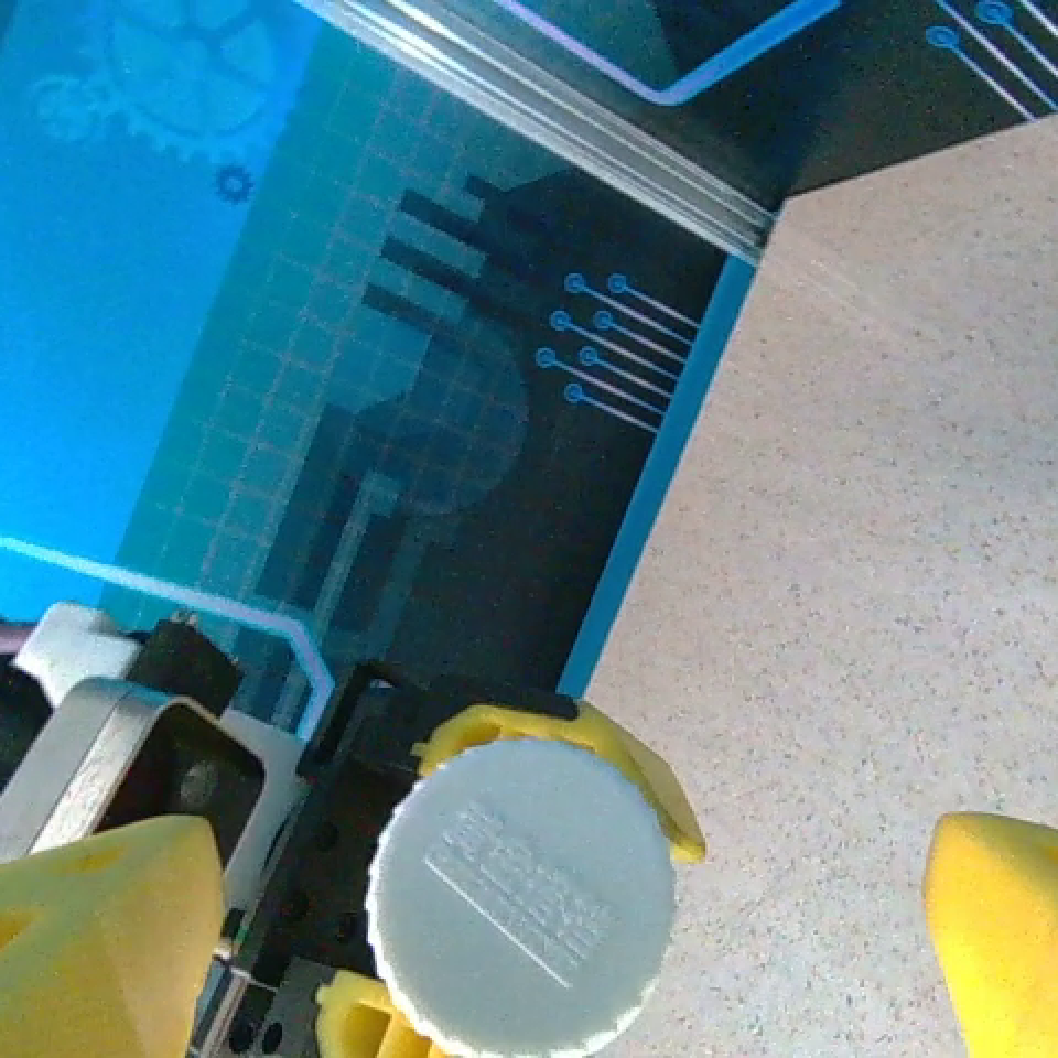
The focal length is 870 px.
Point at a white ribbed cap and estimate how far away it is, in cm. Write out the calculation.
Location: (519, 904)
Opposite edges: (369, 898), (673, 898)
Span in pixels = 673 - 369 = 304 px
True span ≈ 4.2 cm
Distance = focal length × true span / span in pixels = 870 × 4.2 / 304 = 12.0 cm
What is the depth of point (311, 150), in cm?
69.6
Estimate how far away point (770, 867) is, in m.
0.507
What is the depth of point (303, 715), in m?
0.764
